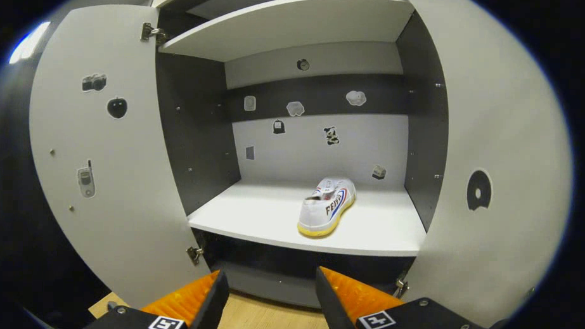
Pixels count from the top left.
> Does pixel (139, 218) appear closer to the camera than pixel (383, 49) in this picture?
Yes.
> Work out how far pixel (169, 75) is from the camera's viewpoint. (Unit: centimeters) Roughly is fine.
35 cm.
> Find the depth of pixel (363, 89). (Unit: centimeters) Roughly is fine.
49 cm.
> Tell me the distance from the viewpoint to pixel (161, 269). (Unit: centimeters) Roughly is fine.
32 cm.
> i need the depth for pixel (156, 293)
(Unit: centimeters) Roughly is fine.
29 cm.
